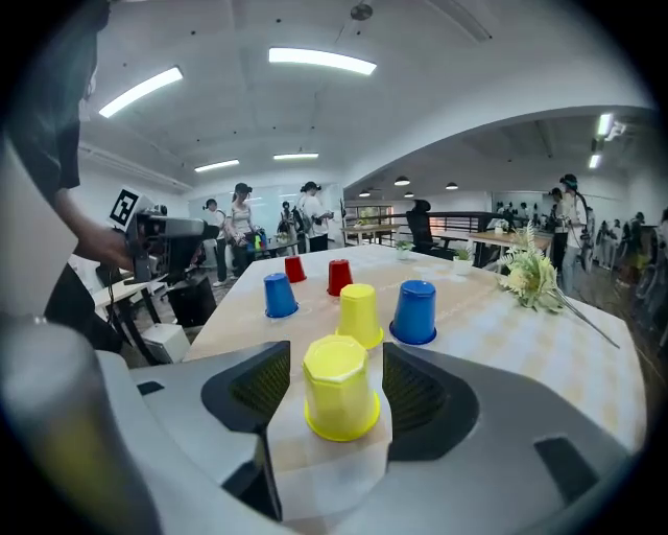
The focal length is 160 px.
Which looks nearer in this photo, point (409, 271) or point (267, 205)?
point (409, 271)

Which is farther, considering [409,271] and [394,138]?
[394,138]

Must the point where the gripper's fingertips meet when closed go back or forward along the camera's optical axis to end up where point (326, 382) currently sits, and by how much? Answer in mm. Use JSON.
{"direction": "back", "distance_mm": 29}

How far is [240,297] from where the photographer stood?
0.410 m

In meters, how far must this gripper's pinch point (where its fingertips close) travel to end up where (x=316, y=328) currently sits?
0.164

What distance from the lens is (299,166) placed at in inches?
178.06

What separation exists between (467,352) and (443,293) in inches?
7.46

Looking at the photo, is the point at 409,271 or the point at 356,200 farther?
the point at 356,200

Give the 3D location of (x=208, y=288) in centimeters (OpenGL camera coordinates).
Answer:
(-162.8, -27.5, -170.1)

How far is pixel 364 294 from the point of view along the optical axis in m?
0.201

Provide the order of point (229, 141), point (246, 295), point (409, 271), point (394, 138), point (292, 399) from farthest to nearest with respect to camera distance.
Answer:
point (229, 141)
point (394, 138)
point (409, 271)
point (246, 295)
point (292, 399)

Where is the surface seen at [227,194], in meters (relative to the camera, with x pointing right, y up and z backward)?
(-3.424, 2.301, -4.180)

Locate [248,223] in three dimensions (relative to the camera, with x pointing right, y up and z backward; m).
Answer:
(-1.172, 0.604, -1.953)

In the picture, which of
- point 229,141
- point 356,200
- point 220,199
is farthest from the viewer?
point 356,200

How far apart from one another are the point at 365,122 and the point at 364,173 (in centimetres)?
138.8

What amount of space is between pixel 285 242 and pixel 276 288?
180.5 cm

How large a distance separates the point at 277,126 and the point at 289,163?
4.163 feet

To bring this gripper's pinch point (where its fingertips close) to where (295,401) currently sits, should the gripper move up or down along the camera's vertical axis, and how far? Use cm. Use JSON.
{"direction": "down", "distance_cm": 8.8}

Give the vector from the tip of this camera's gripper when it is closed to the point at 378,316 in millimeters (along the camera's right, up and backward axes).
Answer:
(86, -36, -171)

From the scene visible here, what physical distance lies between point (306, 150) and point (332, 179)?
124.4 centimetres

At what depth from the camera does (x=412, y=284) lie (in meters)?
0.208

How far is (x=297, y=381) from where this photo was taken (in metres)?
0.160

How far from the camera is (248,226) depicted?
1.944m

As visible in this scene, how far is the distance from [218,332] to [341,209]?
5.320 meters

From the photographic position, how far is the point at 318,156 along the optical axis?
14.825 ft

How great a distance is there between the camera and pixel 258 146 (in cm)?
380.3

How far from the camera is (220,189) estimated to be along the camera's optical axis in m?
4.082
